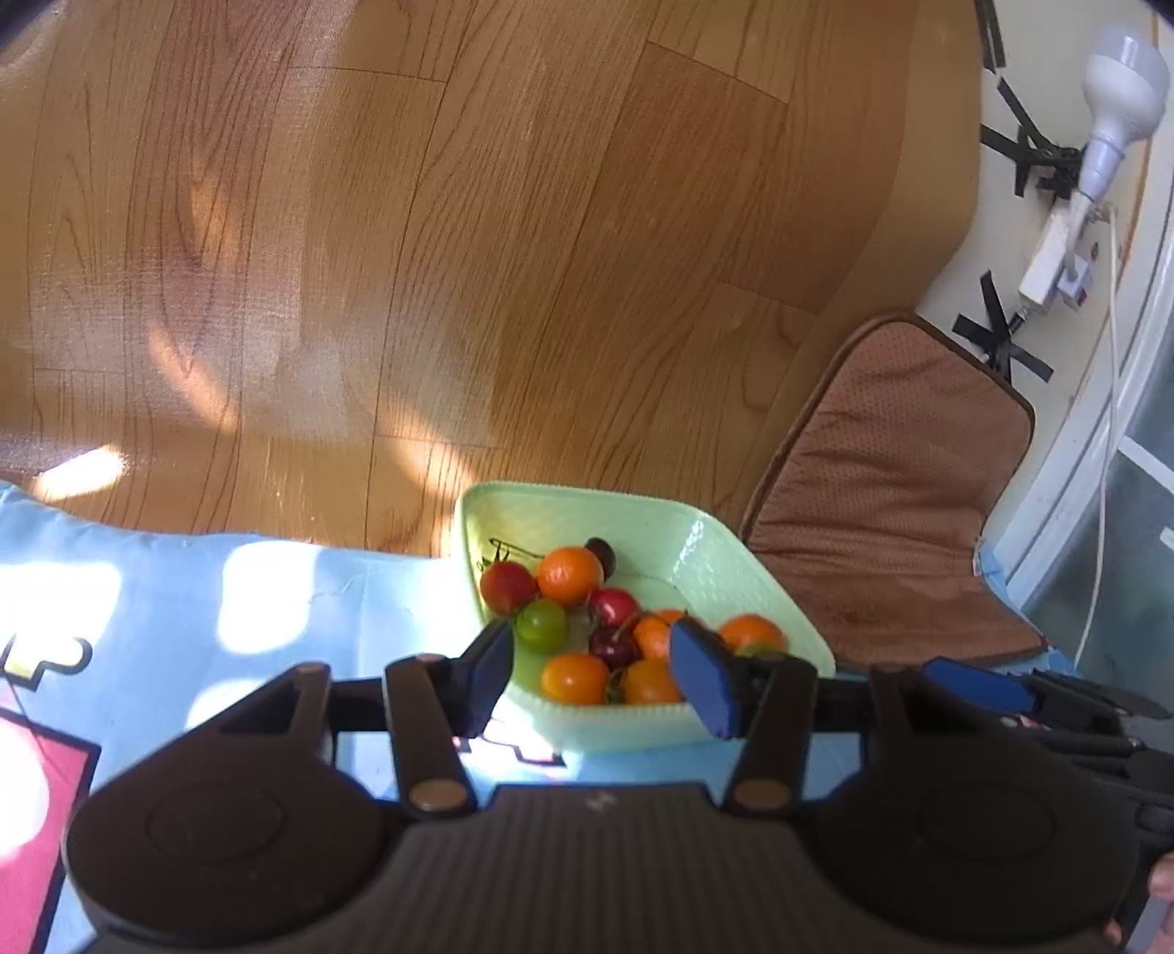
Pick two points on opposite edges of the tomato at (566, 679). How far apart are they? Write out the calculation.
Real size ≈ 2.9 cm
Edges: (540, 679), (607, 679)
Size in the image = 607 - 540 = 67 px
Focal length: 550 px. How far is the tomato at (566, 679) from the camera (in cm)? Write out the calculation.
Depth = focal length × real size / size in the image = 550 × 2.9 / 67 = 23.8 cm
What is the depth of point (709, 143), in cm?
24.6
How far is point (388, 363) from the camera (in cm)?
29.3
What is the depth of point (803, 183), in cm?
26.7
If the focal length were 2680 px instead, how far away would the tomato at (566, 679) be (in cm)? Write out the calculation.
Depth = focal length × real size / size in the image = 2680 × 2.9 / 67 = 116.0 cm
